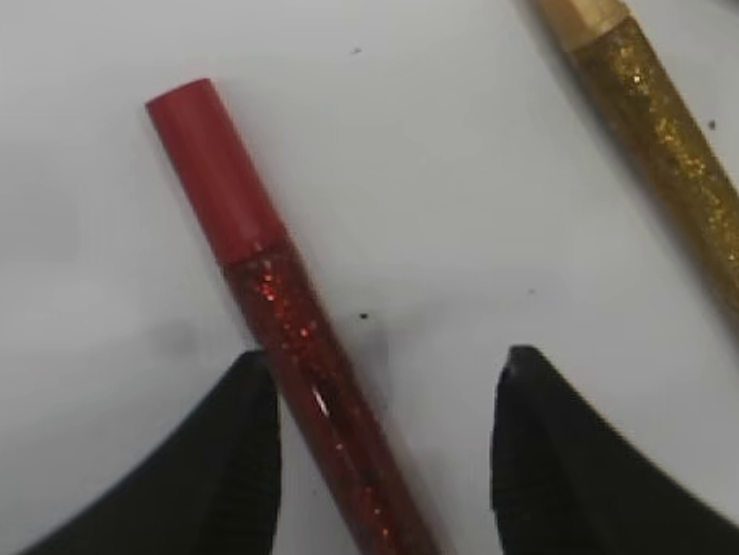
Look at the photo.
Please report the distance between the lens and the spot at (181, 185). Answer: The camera is 14.4 cm from the spot at (181, 185).
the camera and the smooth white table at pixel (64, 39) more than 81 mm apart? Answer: yes
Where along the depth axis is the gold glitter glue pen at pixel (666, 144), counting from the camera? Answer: Estimated at 15.2 cm.
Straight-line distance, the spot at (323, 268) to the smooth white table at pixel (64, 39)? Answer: The distance is about 6.3 cm.
